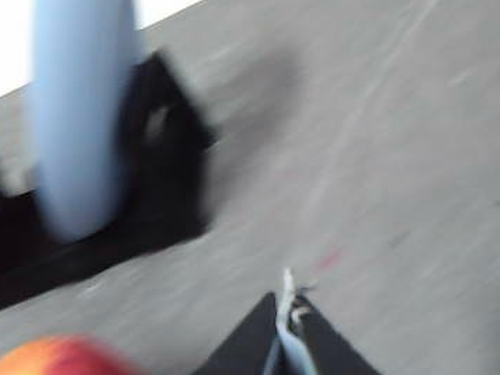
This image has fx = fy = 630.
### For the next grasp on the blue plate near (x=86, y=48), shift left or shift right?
Left.

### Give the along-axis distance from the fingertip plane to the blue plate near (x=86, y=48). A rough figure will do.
About 19 centimetres.

